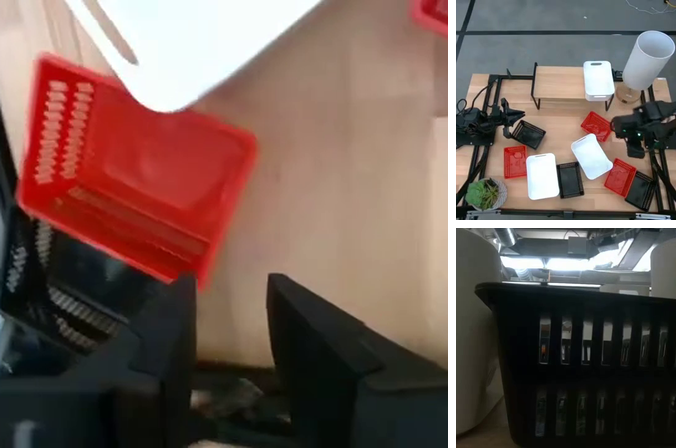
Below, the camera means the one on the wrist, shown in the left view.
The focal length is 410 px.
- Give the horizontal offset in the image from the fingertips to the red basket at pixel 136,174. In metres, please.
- 0.06 metres left
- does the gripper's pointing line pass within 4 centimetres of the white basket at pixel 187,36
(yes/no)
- no
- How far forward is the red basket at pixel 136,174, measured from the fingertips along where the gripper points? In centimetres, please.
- 22 centimetres
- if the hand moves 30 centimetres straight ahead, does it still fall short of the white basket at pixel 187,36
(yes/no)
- no
